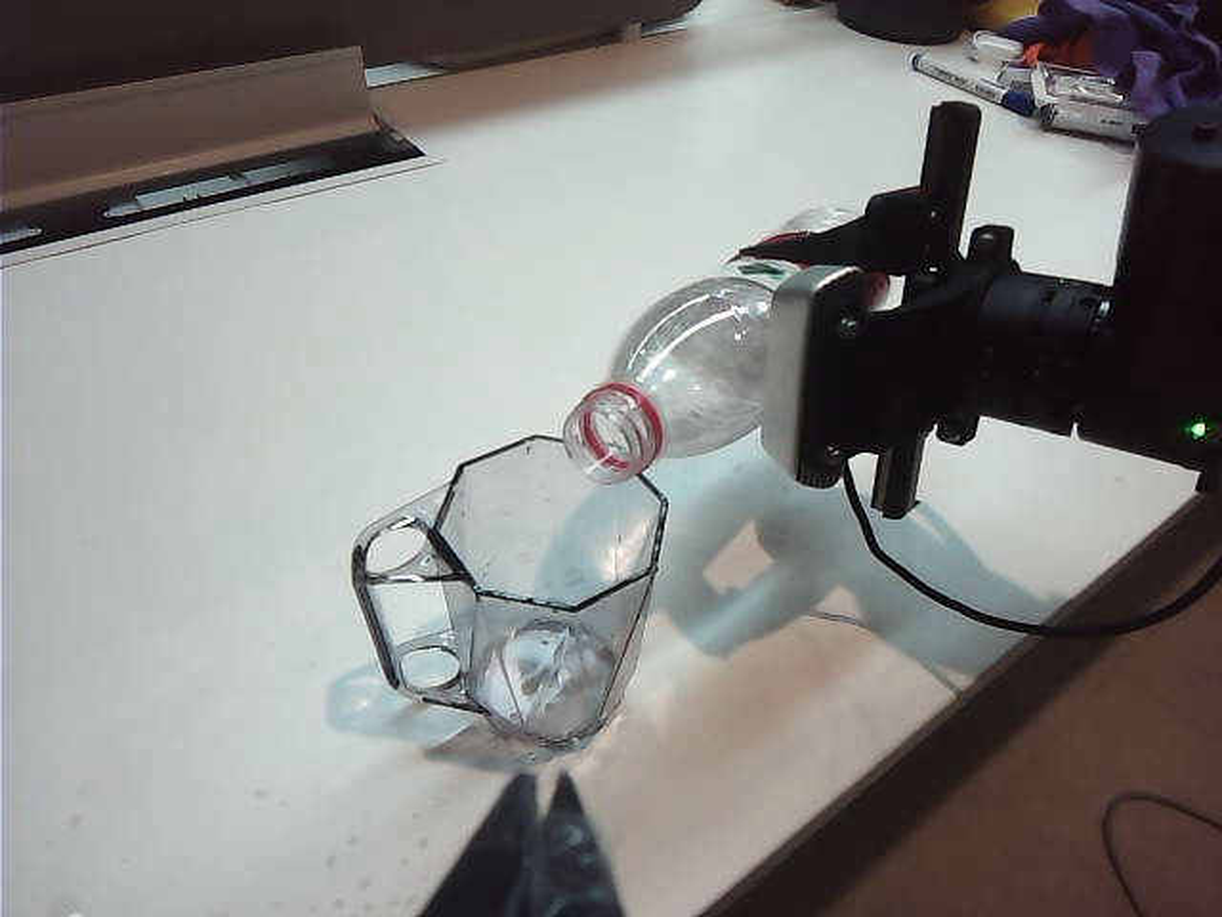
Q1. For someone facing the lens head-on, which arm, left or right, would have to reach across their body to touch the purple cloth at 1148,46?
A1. right

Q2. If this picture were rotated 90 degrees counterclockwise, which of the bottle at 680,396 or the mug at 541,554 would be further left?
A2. the bottle

